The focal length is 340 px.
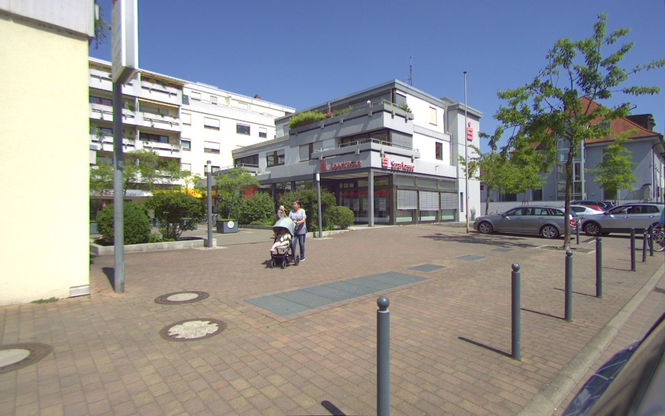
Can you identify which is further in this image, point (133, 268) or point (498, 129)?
point (498, 129)

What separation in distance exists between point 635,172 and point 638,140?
2806 mm

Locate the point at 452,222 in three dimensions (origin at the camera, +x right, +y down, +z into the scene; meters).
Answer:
(9.27, 1.29, 25.54)

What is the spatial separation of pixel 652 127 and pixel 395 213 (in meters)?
29.7

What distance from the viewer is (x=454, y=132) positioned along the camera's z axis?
2849 cm

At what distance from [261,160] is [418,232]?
1947 cm

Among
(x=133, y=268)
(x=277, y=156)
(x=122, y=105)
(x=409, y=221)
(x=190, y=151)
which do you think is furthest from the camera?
(x=190, y=151)

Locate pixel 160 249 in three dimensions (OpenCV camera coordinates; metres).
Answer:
(-5.68, 1.47, 11.66)

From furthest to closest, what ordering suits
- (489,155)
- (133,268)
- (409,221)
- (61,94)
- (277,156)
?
1. (277,156)
2. (409,221)
3. (489,155)
4. (133,268)
5. (61,94)

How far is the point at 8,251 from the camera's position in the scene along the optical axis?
15.5 ft

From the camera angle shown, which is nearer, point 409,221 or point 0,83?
point 0,83

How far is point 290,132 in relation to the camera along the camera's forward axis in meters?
29.0

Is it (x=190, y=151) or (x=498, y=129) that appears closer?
(x=498, y=129)

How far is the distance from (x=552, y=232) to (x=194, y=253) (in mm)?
14833

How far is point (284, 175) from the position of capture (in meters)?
26.5

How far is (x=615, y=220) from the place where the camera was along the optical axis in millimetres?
16070

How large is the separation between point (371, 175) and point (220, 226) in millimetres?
9506

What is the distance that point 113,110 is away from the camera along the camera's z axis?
5.54m

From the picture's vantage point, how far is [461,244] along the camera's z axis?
1261 cm

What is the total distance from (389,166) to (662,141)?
2673 centimetres

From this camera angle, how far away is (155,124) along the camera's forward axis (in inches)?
1354

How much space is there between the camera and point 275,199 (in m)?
27.5

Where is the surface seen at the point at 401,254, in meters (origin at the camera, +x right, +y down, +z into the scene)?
(2.14, 1.41, 10.05)
